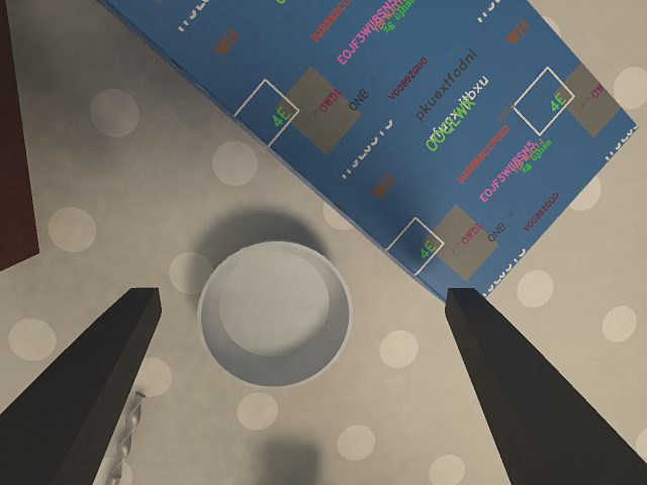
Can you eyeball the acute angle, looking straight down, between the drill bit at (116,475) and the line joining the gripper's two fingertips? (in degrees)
71

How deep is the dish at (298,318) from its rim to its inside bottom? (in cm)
1.6

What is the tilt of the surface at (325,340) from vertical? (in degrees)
30

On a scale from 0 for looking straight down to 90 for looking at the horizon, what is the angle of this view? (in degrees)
13

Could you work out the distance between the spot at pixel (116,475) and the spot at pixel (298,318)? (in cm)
10.5

